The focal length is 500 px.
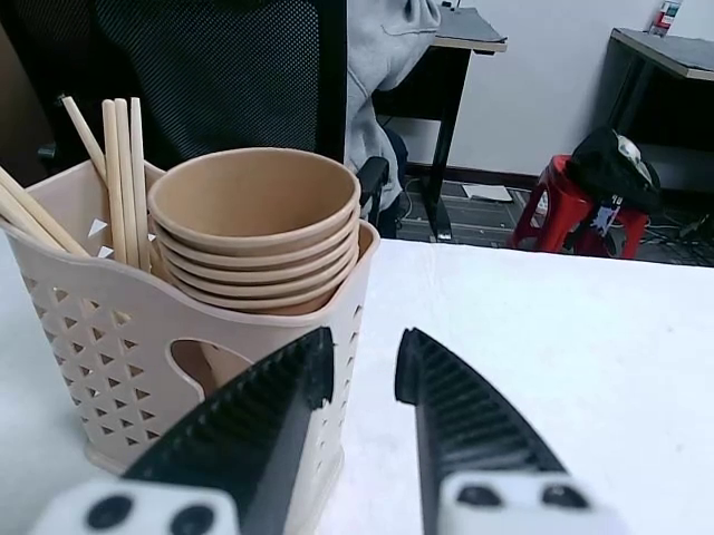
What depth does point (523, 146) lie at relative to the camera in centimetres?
226.9

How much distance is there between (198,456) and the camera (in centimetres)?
8.5

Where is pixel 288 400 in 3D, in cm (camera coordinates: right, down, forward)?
(-1.6, 2.7, 10.3)

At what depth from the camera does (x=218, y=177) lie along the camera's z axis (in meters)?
0.20

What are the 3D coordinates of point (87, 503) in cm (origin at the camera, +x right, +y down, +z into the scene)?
(-3.9, 3.3, 7.0)

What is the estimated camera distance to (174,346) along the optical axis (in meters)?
0.22

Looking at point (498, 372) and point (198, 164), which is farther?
point (498, 372)

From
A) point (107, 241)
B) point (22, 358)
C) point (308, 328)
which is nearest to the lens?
point (308, 328)

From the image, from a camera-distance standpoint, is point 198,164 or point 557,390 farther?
point 557,390

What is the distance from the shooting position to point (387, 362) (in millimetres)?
380

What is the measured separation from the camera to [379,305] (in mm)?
435

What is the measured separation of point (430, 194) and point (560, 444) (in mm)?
1916

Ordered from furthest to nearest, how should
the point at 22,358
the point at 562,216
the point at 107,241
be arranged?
1. the point at 562,216
2. the point at 22,358
3. the point at 107,241

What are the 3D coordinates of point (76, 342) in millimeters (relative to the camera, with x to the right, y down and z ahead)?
(-134, 34, 233)

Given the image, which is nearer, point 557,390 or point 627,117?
point 557,390

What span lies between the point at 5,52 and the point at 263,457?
1.27 m

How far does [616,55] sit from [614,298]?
76.30 inches

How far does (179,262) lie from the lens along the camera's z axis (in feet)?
0.58

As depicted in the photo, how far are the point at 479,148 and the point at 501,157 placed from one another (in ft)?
0.37

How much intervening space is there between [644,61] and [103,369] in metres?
2.18

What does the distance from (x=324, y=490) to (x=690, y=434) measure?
0.26m

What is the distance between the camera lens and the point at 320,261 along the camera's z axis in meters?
0.17

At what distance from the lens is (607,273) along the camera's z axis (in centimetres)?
52.2
